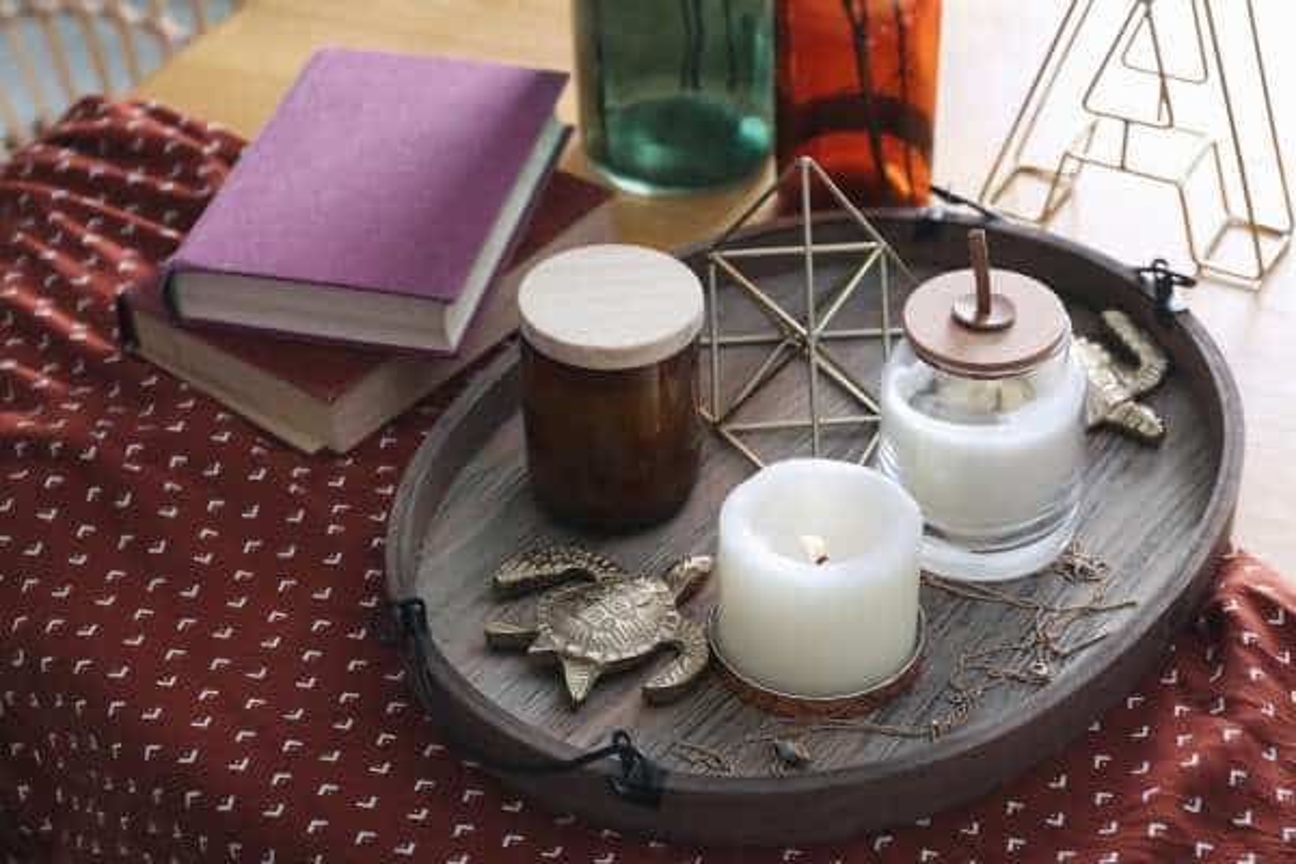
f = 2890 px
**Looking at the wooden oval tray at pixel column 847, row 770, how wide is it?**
14.0 in

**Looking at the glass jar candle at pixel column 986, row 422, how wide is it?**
3.3 in

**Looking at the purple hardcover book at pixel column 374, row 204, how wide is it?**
6.1 in

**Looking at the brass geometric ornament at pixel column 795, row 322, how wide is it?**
3.5 in

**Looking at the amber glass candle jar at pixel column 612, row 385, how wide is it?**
3.0 in

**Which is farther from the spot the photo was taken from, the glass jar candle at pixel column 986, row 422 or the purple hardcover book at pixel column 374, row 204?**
the purple hardcover book

